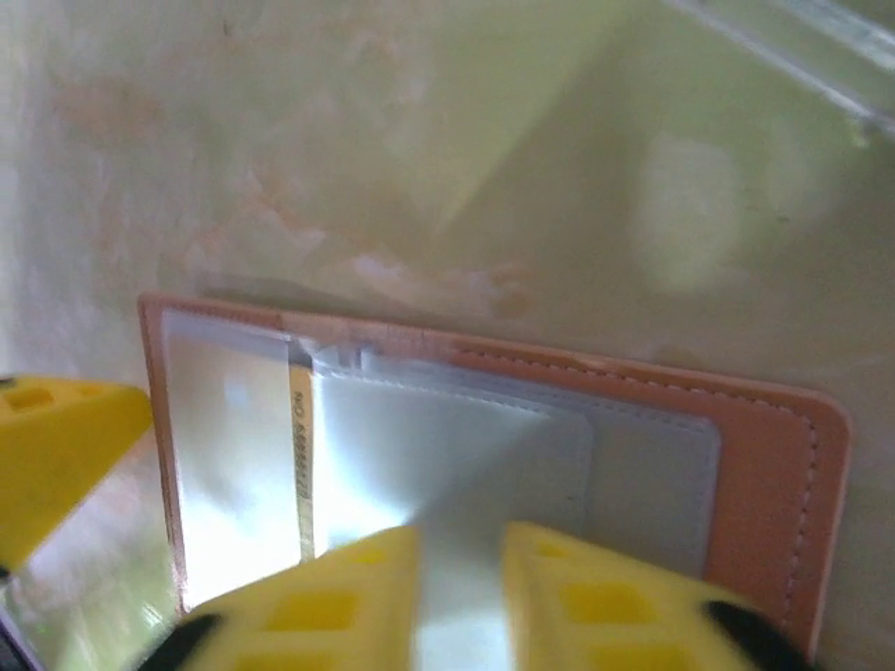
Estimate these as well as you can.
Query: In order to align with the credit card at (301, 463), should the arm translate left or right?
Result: left
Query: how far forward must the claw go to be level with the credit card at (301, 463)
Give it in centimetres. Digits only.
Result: 3.1
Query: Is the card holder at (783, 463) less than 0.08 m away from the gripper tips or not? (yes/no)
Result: Yes.
